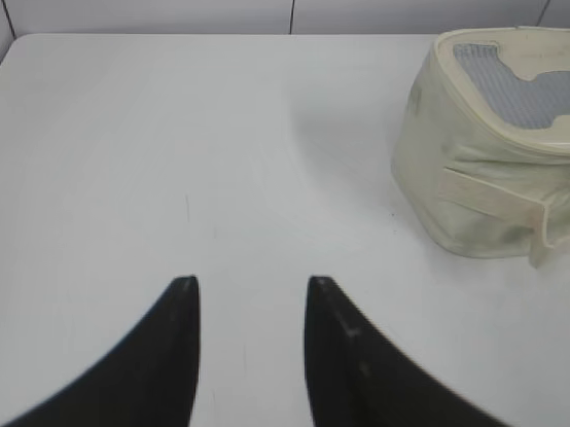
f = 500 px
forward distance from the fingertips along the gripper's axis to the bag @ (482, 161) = 255 mm
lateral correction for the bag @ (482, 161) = Right
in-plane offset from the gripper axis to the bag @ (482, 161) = 173 mm right; 51 mm down
